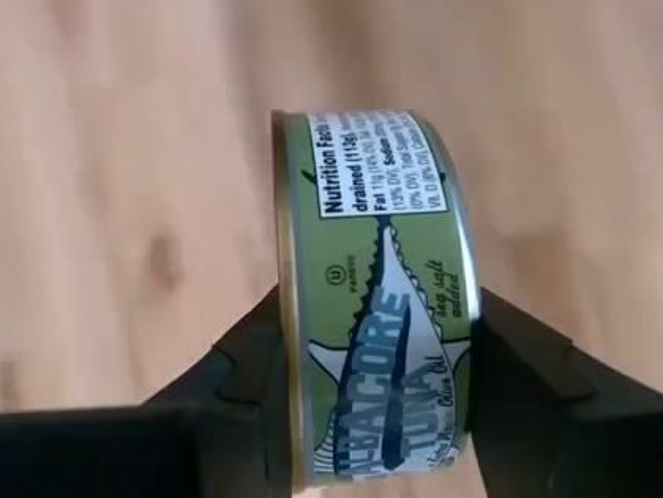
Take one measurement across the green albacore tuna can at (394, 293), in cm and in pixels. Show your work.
True size ≈ 3.3 cm
Endpoints: (280, 301), (477, 288)
Apparent size = √((477 − 280)² + (301 − 288)²) = 197 px
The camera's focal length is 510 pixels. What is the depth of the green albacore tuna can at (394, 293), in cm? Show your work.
Distance = focal length × true size / apparent size = 510 × 3.3 / 197 = 8.5 cm
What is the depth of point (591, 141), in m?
0.296
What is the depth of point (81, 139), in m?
0.307
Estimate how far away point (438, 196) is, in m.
0.089
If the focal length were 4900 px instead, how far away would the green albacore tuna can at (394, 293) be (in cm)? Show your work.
Distance = focal length × true size / apparent size = 4900 × 3.3 / 197 = 82.1 cm
